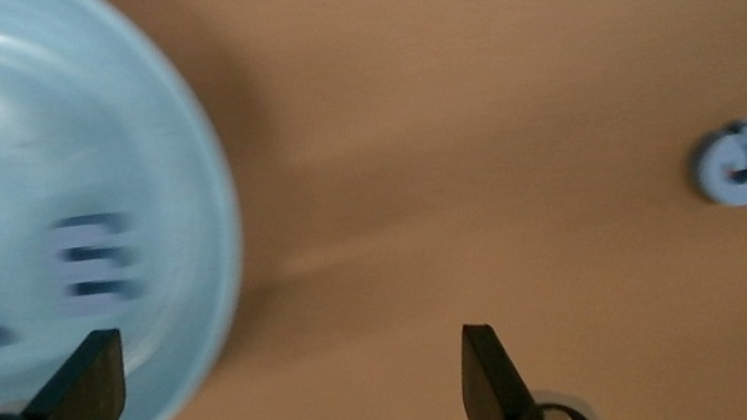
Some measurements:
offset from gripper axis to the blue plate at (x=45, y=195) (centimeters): left 9.1; up 3.0
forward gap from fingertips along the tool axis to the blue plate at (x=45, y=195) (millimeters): 46
